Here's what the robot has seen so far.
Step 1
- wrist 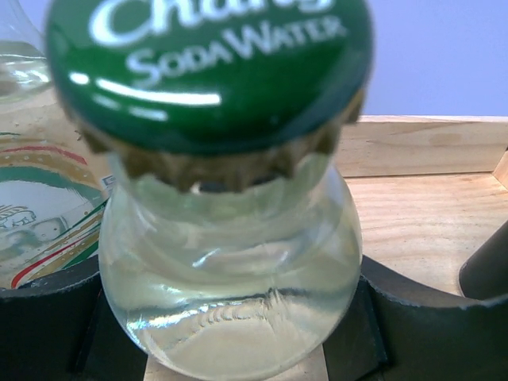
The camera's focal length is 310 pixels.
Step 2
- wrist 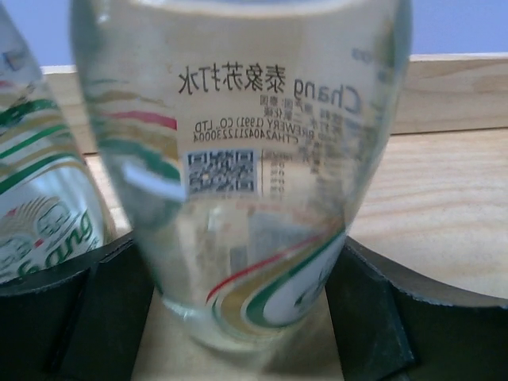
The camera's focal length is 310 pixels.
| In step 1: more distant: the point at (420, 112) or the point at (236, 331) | the point at (420, 112) |
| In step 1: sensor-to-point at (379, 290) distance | 0.075 meters |
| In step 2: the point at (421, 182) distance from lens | 0.192 meters |
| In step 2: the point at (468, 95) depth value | 0.213 meters |
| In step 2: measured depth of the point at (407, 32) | 0.201 meters |
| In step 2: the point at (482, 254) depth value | 0.158 meters |
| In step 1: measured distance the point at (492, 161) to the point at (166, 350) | 0.331 meters |
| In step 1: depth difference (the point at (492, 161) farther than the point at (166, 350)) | 0.211 meters |
